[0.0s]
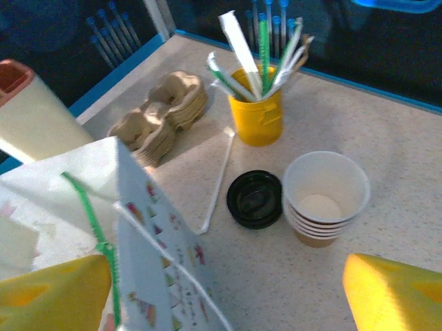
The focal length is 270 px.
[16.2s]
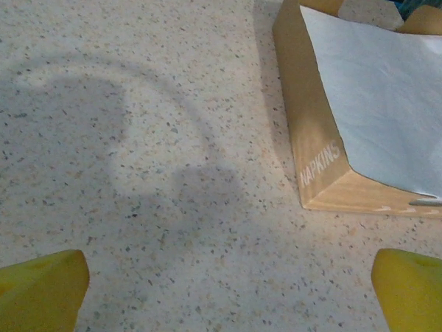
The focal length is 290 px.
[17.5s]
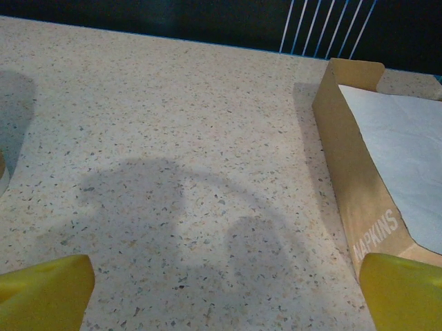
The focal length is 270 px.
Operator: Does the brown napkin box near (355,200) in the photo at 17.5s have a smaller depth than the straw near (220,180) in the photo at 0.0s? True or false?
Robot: true
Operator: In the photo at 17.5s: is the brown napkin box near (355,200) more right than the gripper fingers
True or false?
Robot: true
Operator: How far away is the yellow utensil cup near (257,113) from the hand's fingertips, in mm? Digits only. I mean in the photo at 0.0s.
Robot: 371
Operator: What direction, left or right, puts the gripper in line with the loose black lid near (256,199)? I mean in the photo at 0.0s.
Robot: right
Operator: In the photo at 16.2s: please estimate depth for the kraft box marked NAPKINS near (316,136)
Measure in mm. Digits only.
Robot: 194
